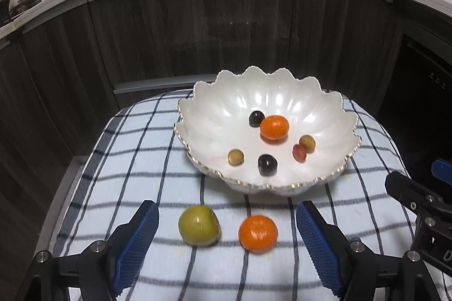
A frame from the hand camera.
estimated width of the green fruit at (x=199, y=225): 4.5 centimetres
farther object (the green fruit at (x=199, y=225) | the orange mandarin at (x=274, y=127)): The orange mandarin
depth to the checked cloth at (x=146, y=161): 33.5 centimetres
